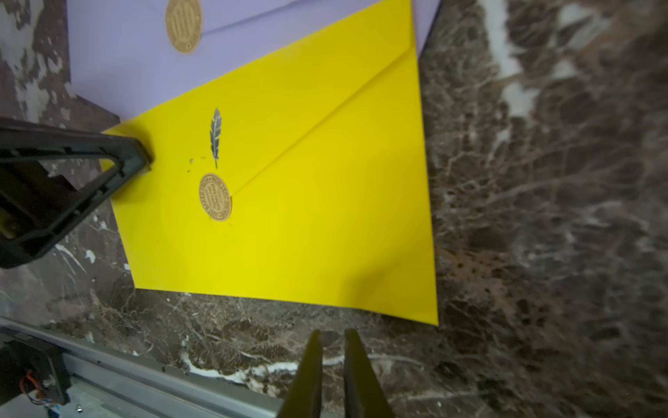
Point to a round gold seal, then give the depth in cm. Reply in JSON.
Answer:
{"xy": [216, 197], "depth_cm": 13.0}

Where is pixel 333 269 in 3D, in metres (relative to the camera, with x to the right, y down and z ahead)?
(0.001, 0.027, 0.111)

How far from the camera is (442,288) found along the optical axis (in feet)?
0.310

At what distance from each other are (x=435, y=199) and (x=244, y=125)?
0.093 m

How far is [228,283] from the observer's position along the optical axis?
142 millimetres

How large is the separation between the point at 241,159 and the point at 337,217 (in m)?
0.057

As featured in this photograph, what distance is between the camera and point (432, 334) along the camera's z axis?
100mm

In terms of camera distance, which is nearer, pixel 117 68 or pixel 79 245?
pixel 117 68

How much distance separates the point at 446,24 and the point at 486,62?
0.018 metres

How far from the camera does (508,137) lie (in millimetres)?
77

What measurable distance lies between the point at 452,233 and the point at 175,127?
15.0 cm

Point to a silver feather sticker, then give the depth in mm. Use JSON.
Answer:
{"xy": [216, 138], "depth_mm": 122}

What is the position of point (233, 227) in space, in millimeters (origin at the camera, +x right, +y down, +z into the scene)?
(-55, 9, 130)

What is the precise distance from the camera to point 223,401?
0.165 meters

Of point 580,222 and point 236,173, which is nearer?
point 580,222

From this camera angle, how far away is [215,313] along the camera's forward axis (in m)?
0.154

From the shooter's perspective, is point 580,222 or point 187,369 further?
point 187,369

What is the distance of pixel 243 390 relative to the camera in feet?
0.517

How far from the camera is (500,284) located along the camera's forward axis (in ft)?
0.282
